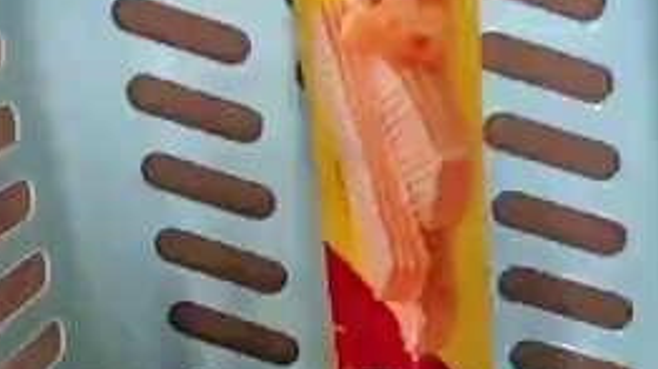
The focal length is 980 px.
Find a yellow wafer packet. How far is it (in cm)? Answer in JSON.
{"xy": [390, 234], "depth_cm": 16.2}
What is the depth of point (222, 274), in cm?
27.2
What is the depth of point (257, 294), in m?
0.273
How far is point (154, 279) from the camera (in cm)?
27.2
